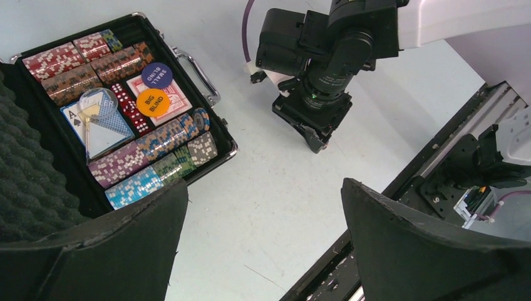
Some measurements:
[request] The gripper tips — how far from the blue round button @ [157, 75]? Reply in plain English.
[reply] Looks like 0.362 m.
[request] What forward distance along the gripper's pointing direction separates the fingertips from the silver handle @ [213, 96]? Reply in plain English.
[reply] Still 0.284 m.
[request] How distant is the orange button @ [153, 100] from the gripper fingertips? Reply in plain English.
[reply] Roughly 0.337 m.
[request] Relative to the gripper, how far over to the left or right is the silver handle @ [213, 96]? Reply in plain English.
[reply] That's 0.089 m left.
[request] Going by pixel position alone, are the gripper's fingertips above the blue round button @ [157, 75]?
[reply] No.
